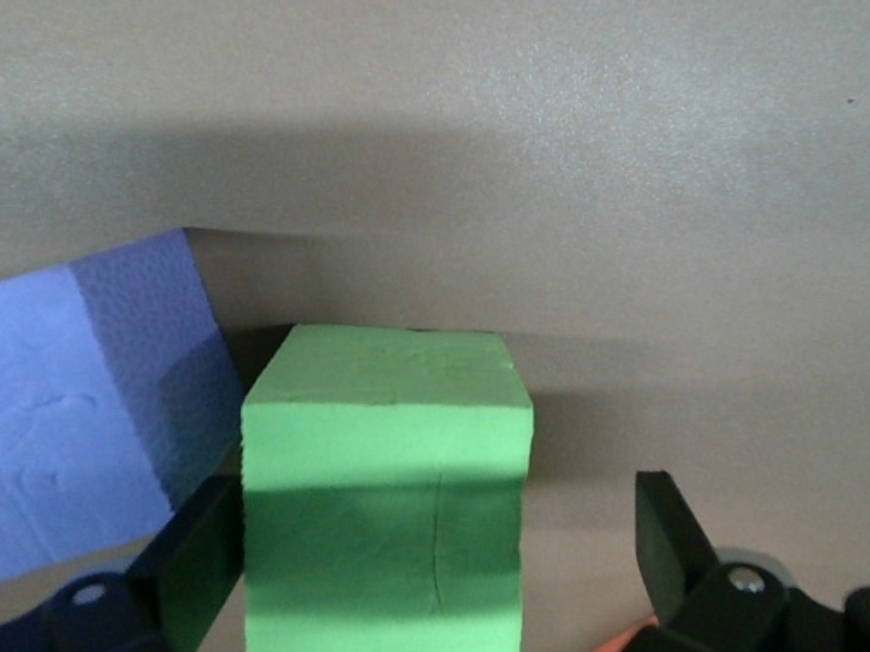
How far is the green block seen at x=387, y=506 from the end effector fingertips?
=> Approx. 29 millimetres
